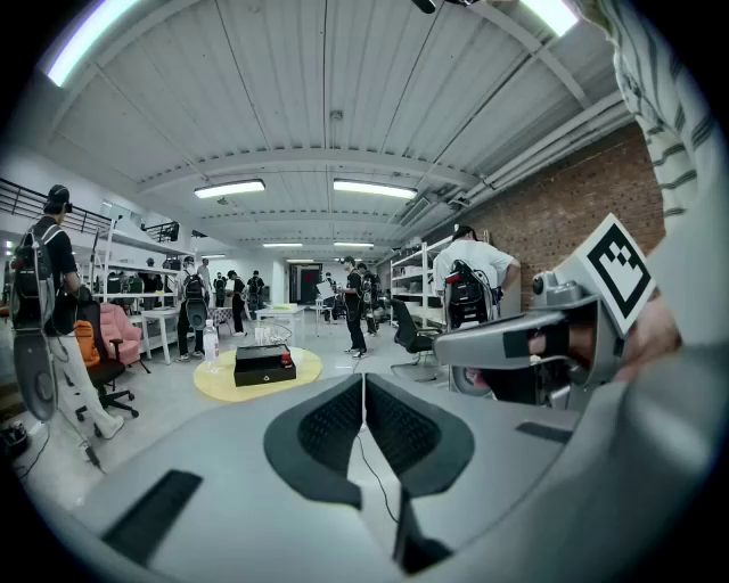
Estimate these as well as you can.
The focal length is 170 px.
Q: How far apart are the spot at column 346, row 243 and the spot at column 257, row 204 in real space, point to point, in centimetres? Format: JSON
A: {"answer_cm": 244}
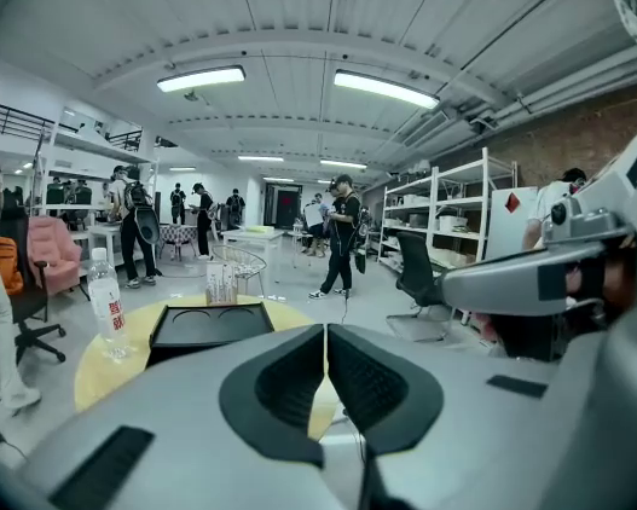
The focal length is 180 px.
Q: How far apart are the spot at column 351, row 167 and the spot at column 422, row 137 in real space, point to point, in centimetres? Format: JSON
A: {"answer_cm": 221}
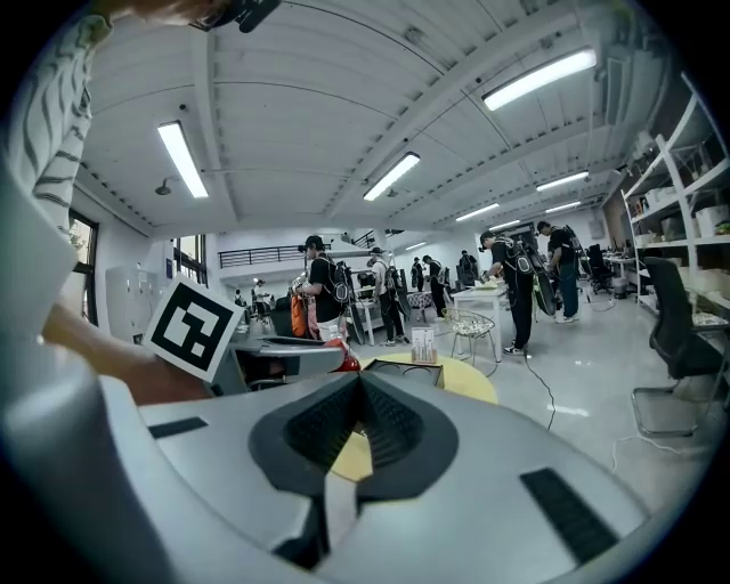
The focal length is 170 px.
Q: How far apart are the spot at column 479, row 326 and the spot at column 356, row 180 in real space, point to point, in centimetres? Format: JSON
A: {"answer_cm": 259}
